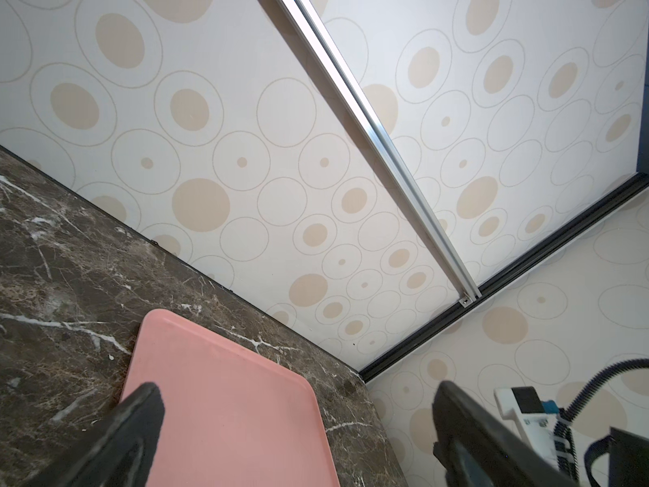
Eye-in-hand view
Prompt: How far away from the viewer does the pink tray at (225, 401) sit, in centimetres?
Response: Somewhere near 37.7 cm.

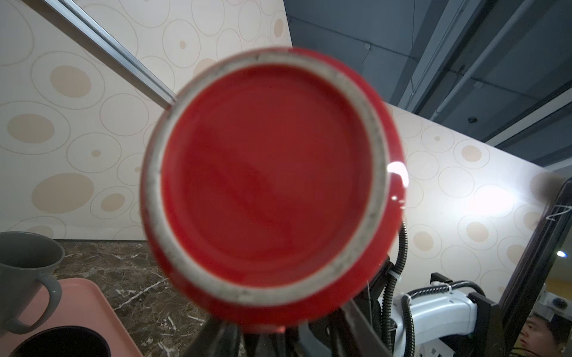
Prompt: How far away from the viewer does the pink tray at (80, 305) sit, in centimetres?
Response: Somewhere near 37.9 cm.

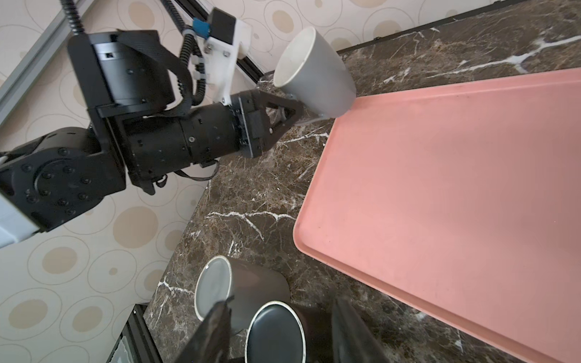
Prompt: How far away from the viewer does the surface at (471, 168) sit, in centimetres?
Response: Somewhere near 28.6 cm.

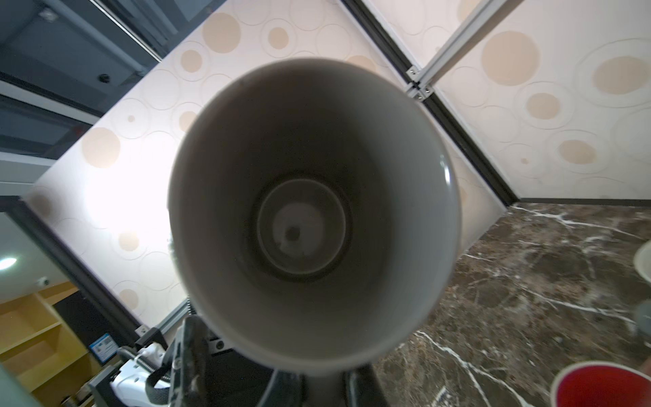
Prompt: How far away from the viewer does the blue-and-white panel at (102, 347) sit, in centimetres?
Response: Somewhere near 71.2 cm.

